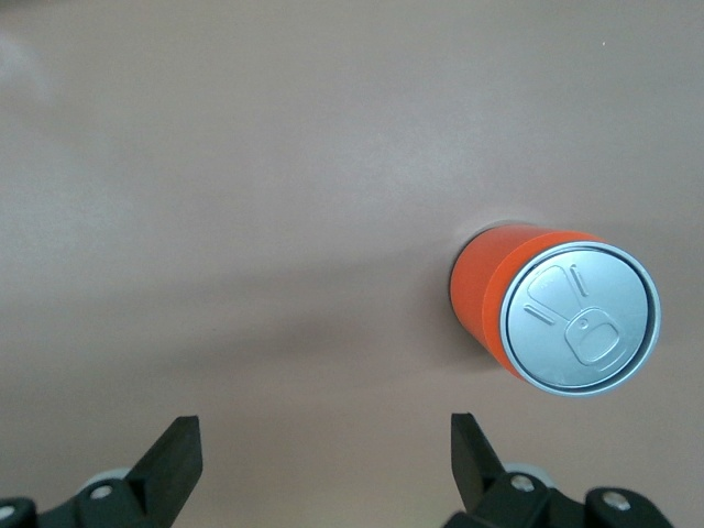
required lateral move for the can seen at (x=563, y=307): right
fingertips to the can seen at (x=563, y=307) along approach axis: 267 millimetres
